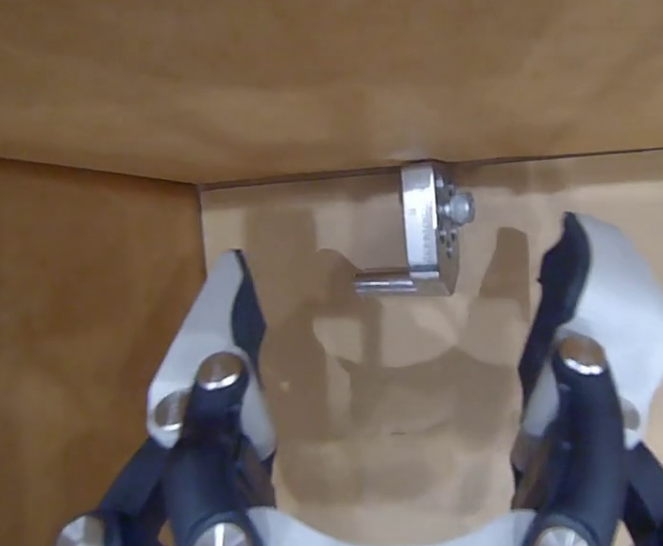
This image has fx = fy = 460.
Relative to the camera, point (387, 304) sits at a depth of 16.4 cm.
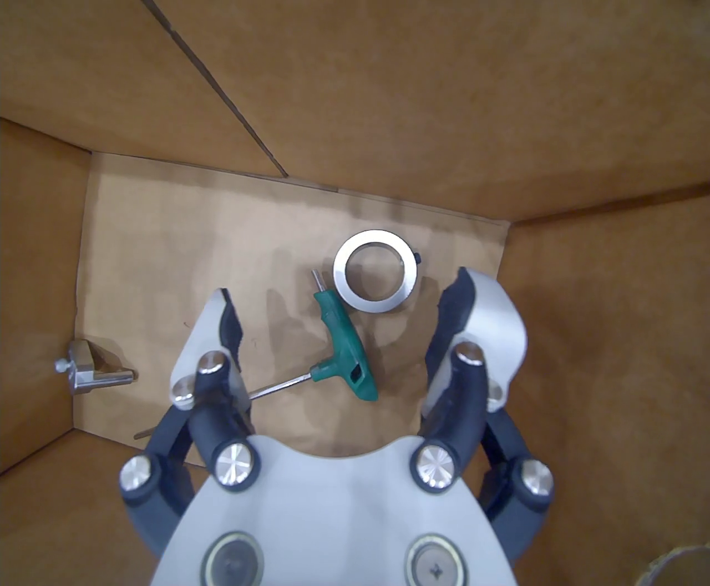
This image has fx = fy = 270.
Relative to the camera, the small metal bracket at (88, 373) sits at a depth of 16.6 cm.
